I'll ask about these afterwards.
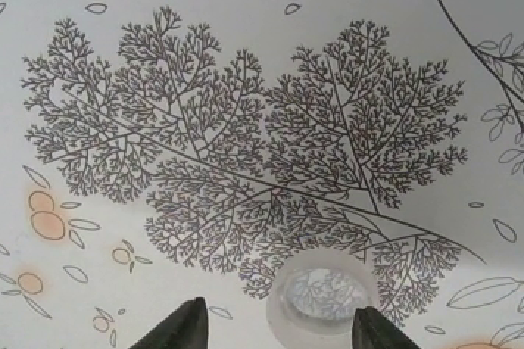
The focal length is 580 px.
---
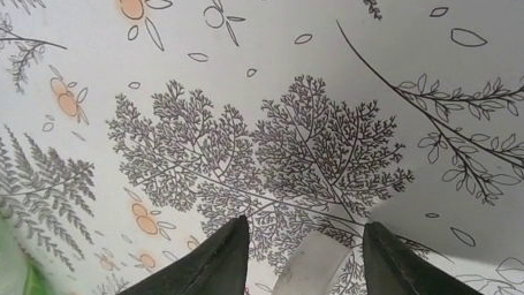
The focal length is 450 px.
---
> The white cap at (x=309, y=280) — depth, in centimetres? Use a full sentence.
The camera depth at the white cap at (x=309, y=280) is 15.2 cm.
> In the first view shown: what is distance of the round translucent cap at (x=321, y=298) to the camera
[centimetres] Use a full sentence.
Along the camera's viewing axis, the round translucent cap at (x=321, y=298) is 17.6 cm out.
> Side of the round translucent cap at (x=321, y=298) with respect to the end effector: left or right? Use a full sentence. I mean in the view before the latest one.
Compared with the jaws, the round translucent cap at (x=321, y=298) is off to the right.
